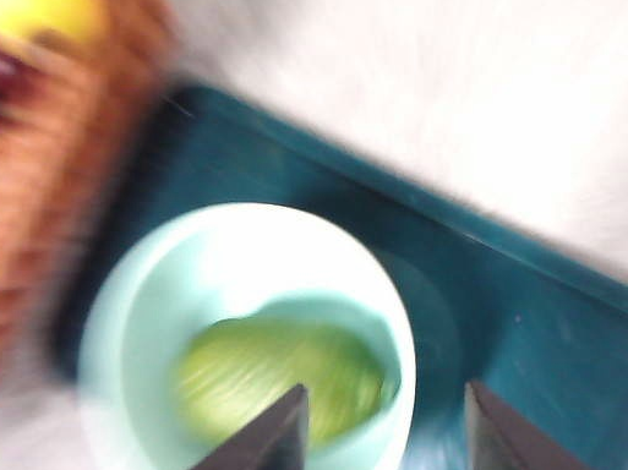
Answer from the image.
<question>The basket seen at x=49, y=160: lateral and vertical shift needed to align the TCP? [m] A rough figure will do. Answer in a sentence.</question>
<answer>To aim the arm at the basket, jog it 0.14 metres left and 0.03 metres up.</answer>
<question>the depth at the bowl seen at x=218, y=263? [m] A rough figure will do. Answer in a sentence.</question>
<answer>The z-distance from the camera to the bowl is 0.22 metres.</answer>
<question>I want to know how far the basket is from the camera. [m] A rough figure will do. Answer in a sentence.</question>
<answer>The picture puts the basket at a depth of 0.23 metres.</answer>
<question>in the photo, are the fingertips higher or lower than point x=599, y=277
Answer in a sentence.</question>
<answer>The fingertips are lower in the photo.</answer>
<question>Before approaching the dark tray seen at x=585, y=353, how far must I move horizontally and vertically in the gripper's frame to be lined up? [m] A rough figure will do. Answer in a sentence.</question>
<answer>The sideways and vertical offset from the gripper's axis to the dark tray seen at x=585, y=353 is 0.08 metres right and 0.04 metres down.</answer>
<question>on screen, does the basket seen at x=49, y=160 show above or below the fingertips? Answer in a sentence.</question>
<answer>The basket seen at x=49, y=160 appears above the fingertips in the frame.</answer>
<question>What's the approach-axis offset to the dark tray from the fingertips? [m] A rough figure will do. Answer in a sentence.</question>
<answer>Along the gripper's pointing direction, the dark tray lies ahead of the fingertips by 0.08 metres.</answer>
